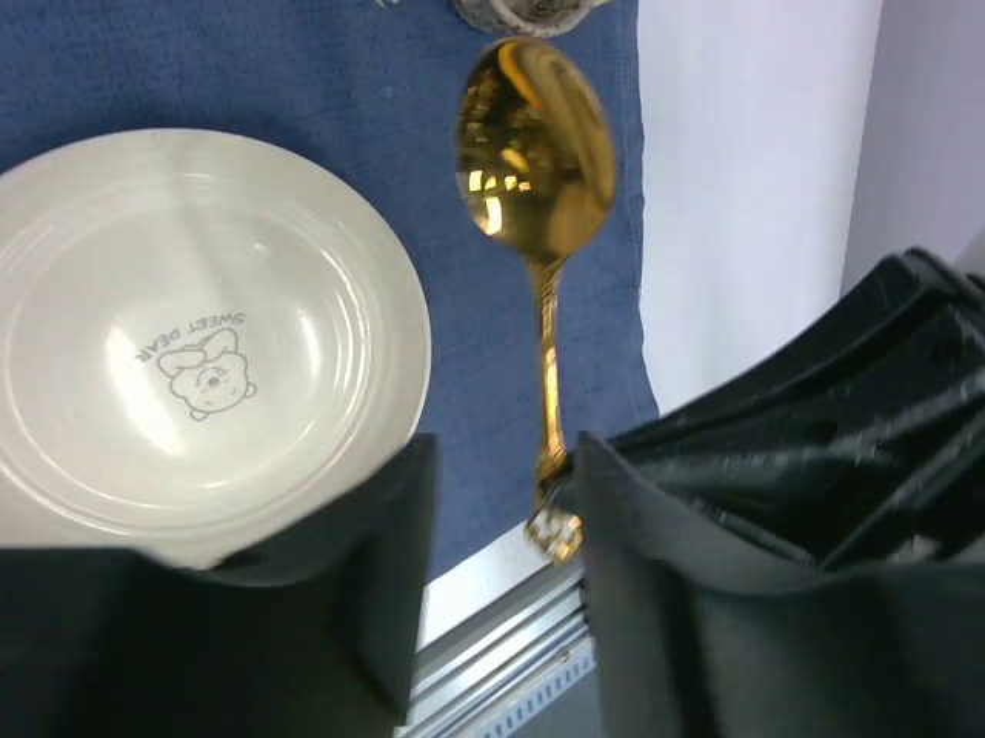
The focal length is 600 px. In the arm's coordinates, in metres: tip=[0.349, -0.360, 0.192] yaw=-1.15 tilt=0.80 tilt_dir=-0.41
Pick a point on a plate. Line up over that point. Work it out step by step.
Plate: pixel (217, 329)
Spot straight below the gripper: (290, 310)
Offset right in the image ≈ -0.032 m
Offset up in the image ≈ -0.003 m
Image right, in the arm's axes = (cos(yaw), sin(yaw)) = (cos(-1.15), sin(-1.15)) = (0.408, -0.913)
Image up, in the arm's axes = (-sin(yaw), cos(yaw)) = (0.913, 0.408)
Move = offset right * image right + offset up * image up = -0.032 * (0.408, -0.913) + (-0.003) * (0.913, 0.408) = (-0.016, 0.028) m
Goal = tip + move = (0.349, -0.360) + (-0.016, 0.028) = (0.333, -0.332) m
Distance to move = sqrt((-0.016)^2 + 0.028^2) = 0.032 m
Lined up already (within 0.02 m)? 0.032 >= 0.02, so no
